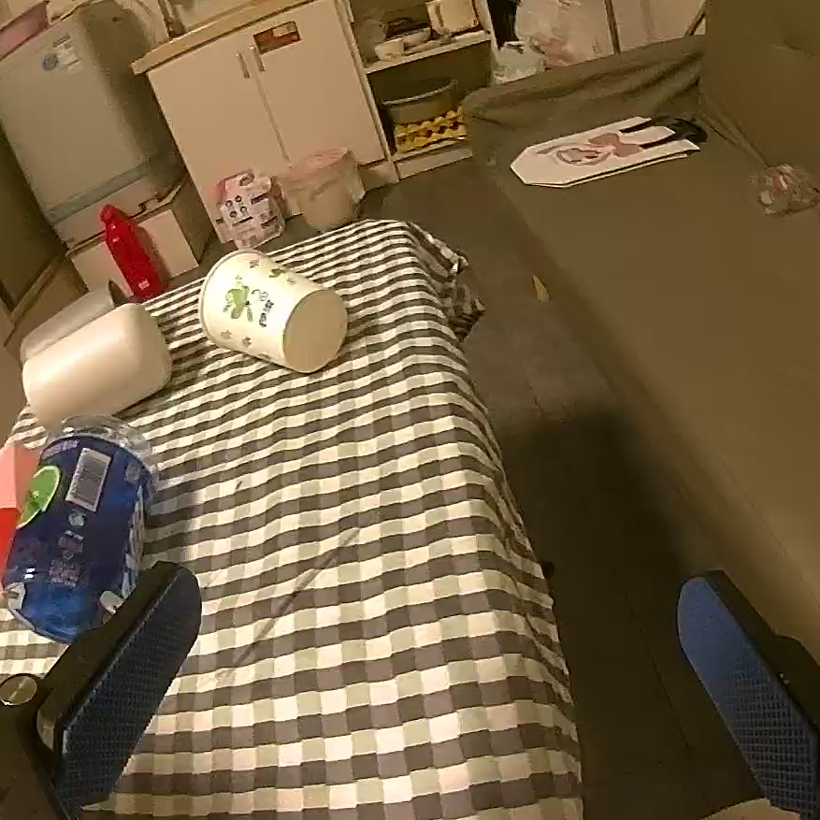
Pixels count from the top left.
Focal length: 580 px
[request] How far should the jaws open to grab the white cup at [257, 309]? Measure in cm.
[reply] Looks like 5.7 cm.
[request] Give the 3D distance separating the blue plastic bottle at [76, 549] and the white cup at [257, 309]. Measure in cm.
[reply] roughly 17.6 cm
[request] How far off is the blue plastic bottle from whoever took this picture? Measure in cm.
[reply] 21.0 cm.
